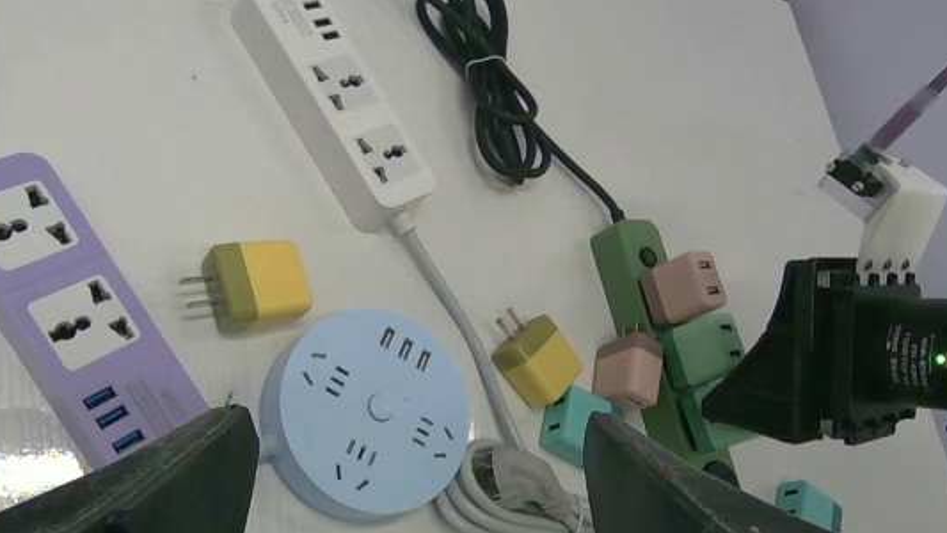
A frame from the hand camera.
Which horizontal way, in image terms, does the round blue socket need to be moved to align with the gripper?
right

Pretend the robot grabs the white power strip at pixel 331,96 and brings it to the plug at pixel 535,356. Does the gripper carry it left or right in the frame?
right

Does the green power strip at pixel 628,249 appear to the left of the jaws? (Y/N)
N

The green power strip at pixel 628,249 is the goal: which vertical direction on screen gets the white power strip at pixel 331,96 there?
down

